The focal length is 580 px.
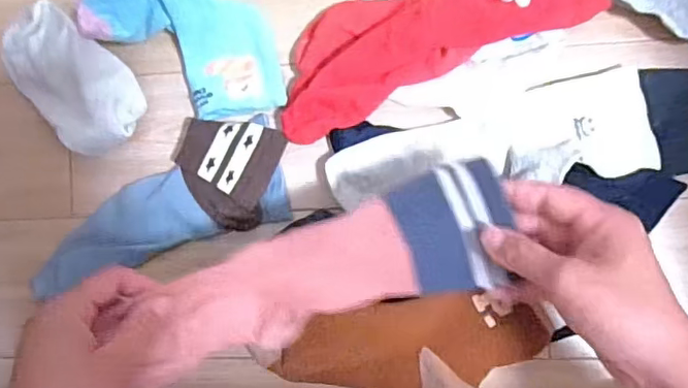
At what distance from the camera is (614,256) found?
0.327 m

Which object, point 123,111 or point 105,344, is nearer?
point 105,344

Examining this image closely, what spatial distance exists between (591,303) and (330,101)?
0.240 meters

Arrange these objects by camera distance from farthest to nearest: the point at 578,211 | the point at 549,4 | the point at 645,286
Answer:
the point at 549,4 > the point at 578,211 > the point at 645,286

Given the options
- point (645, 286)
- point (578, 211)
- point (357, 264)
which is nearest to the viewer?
point (645, 286)

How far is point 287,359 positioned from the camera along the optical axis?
445 mm

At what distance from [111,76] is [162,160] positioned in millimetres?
80

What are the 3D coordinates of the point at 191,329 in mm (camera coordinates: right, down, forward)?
(-102, 91, 376)

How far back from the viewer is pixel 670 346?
299 mm

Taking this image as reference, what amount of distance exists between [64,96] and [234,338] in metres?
0.256

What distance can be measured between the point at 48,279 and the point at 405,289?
11.90 inches

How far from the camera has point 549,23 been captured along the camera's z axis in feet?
1.503

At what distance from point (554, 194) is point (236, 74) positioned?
0.871ft

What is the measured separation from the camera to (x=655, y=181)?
455 millimetres

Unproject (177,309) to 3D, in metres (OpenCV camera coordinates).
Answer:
(-0.111, 0.077, 0.374)

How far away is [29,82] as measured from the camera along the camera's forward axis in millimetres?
485

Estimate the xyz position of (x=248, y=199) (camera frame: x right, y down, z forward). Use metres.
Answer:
(-0.080, 0.005, 0.472)

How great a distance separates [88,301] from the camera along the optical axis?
0.338 m

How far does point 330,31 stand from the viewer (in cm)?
46.7

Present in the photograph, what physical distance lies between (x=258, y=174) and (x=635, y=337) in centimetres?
29.2

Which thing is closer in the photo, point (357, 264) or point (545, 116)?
point (357, 264)

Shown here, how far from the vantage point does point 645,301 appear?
30.7 centimetres
